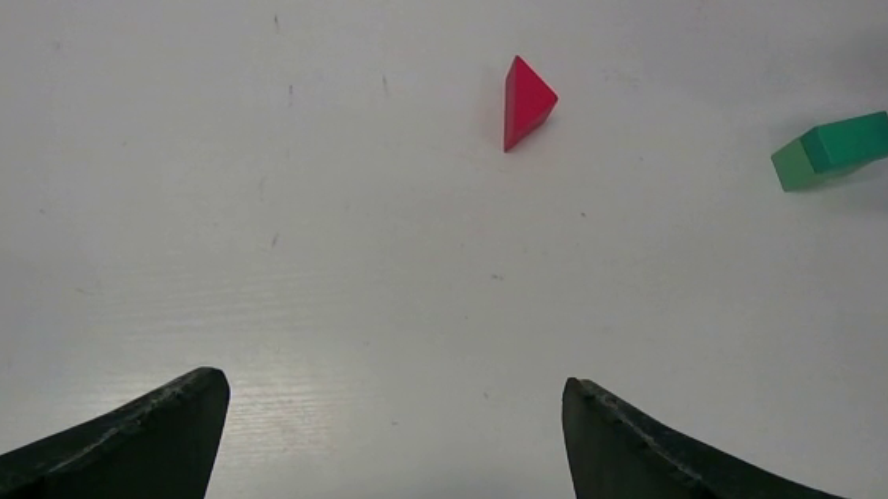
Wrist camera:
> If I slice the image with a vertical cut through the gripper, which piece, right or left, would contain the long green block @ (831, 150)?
Right.
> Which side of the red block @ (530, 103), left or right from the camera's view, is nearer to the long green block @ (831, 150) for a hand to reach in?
Right.
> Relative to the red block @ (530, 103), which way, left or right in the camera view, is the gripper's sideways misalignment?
Left.
